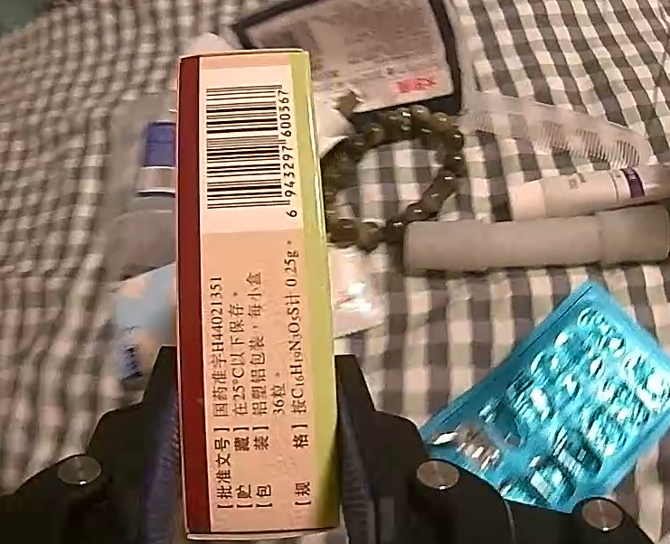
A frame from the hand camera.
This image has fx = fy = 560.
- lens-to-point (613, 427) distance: 18.4 cm
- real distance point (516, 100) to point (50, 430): 29.9 cm
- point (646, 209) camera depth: 22.0 cm
